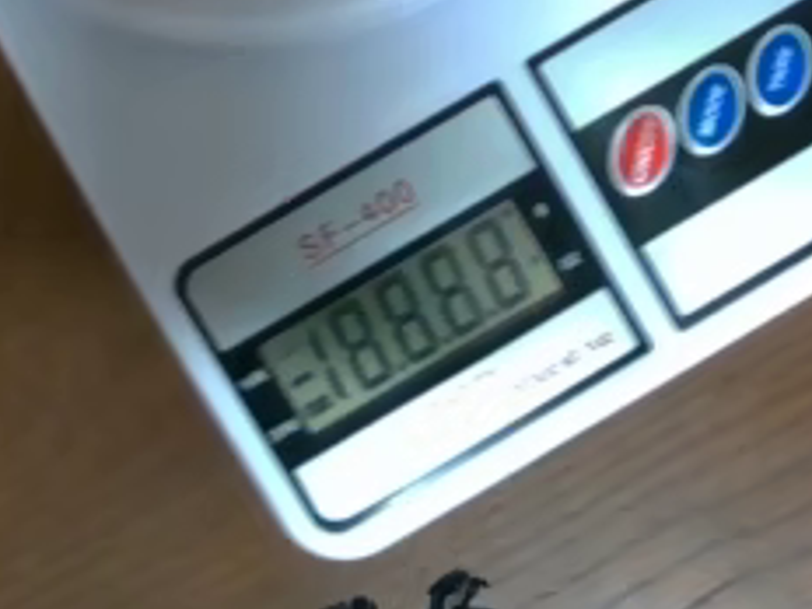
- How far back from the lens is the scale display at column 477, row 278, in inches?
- Around 7.9 in.
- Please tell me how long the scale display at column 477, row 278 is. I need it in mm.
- Around 51 mm.
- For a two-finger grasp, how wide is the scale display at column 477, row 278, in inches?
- Around 0.7 in.
